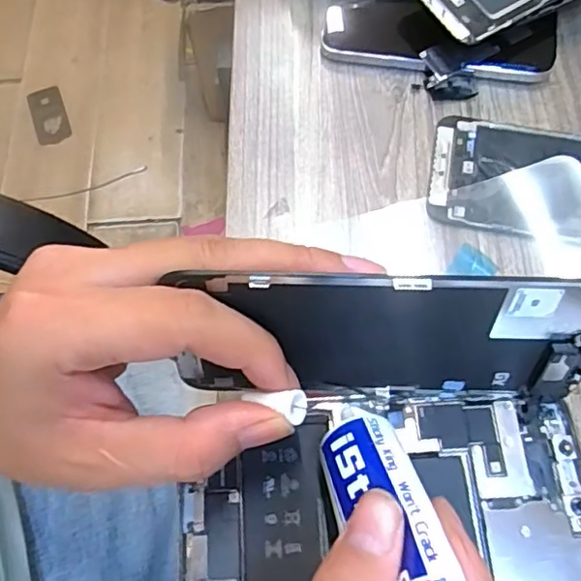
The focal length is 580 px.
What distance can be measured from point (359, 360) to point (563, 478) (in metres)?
0.09

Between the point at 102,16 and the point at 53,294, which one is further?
the point at 102,16

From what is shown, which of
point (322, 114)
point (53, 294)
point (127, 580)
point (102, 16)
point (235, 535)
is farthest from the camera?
point (102, 16)

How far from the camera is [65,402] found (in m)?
0.19

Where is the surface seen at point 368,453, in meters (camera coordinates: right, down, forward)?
(0.027, 0.056, 0.207)

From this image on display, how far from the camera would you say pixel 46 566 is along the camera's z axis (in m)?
0.39

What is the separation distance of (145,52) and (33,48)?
11.53 inches

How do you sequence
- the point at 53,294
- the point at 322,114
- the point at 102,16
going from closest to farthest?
the point at 53,294 → the point at 322,114 → the point at 102,16

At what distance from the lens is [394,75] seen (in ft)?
1.20

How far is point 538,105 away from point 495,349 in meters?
0.21

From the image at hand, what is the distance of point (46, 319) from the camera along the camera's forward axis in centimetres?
18.0

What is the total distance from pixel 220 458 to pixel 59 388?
56 millimetres

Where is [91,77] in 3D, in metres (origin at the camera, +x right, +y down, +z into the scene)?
(-0.460, -0.491, 1.302)

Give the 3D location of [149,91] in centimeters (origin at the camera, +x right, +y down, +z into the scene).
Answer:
(-31.2, -43.9, 124.9)

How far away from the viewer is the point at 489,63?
357 mm

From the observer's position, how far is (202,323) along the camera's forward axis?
18.5 centimetres

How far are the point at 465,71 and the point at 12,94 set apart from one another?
125.3 centimetres

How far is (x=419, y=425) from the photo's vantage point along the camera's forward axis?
0.24m

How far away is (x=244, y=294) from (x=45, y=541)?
0.955 feet

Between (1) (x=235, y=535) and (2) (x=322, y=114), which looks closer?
(1) (x=235, y=535)

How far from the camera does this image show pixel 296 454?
243mm

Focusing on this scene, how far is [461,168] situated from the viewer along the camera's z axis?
339 millimetres
